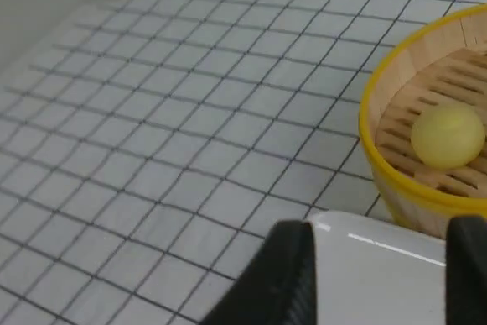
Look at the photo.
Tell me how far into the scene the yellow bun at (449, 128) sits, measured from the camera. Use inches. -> Around 22 inches.
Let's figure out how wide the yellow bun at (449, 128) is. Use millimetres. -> Around 54 millimetres across.
